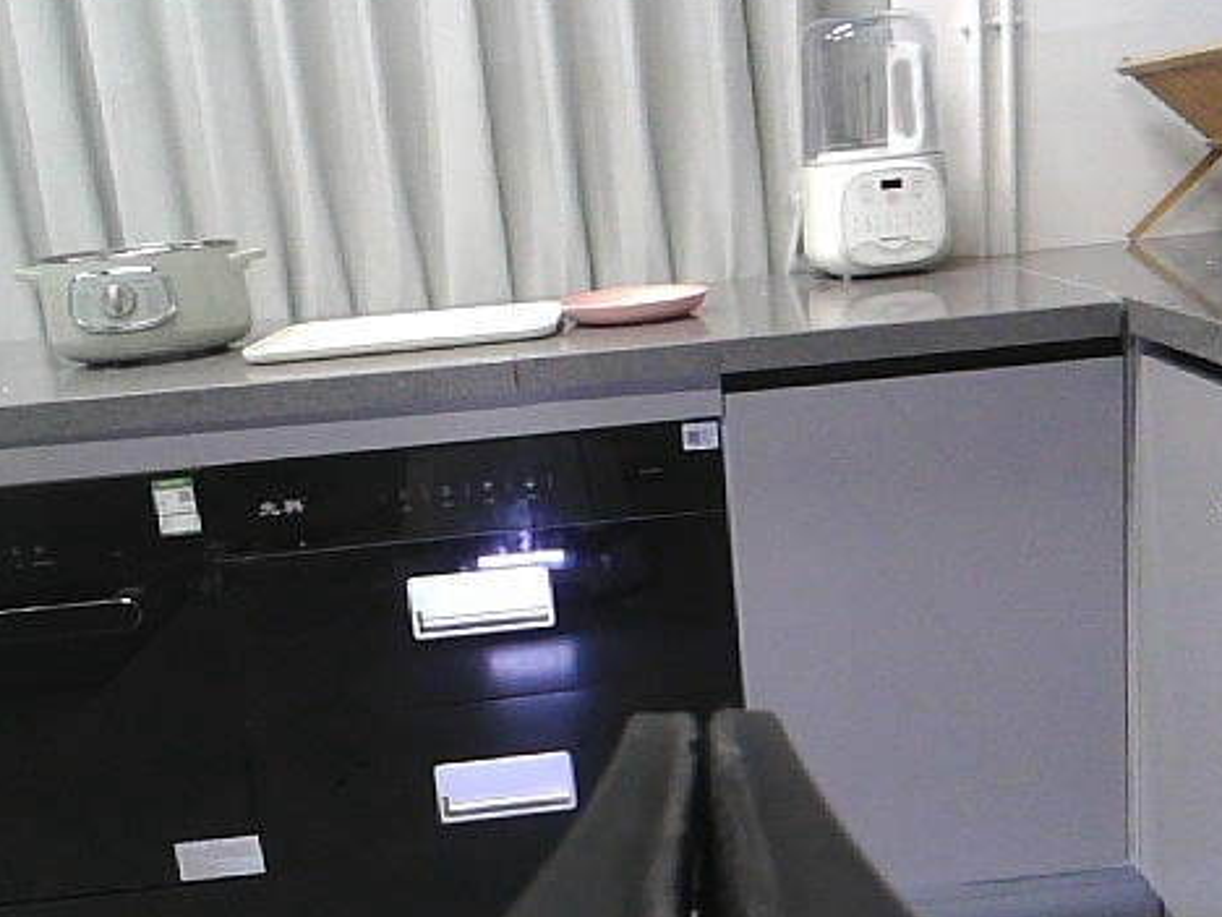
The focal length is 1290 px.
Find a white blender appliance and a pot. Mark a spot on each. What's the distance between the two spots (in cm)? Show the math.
White blender appliance: at (876, 205), depth ~ 182.0 cm
Pot: at (157, 301), depth ~ 157.6 cm
Gap across the image ~ 91.9 cm
Depth gap = 182.0 - 157.6 = 24.4 cm
Straight-line distance = sqrt(gap across the image**2 + depth gap**2) = sqrt(91.9**2 + 24.4**2) = 95.1 cm
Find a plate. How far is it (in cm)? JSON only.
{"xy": [627, 304], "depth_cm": 159.0}
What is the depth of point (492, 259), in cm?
201.1
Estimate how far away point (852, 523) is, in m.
1.500
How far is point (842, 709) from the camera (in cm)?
156.5
